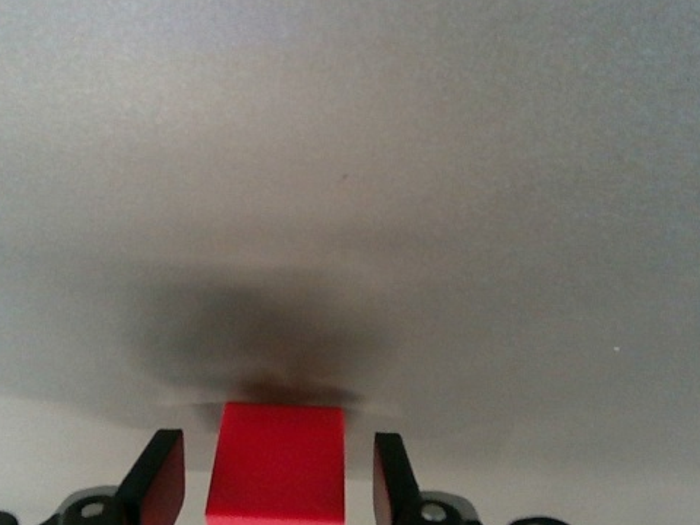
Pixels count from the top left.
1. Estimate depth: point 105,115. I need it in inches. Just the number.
4.1
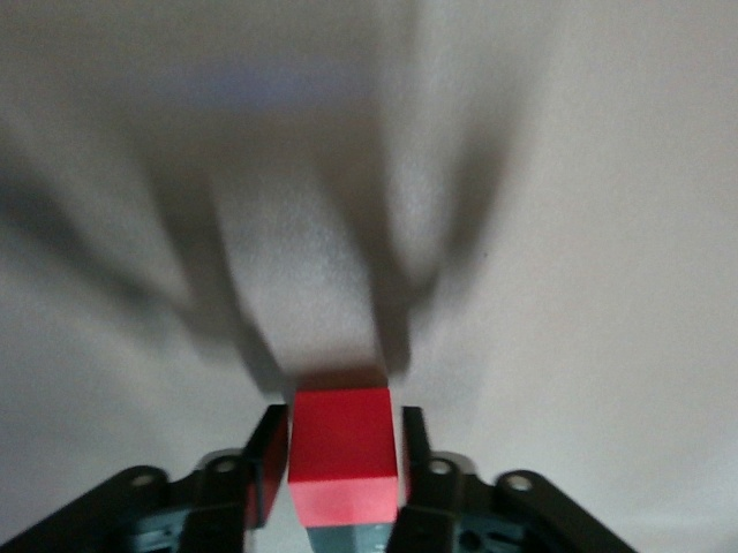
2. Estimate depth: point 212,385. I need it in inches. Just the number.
6.0
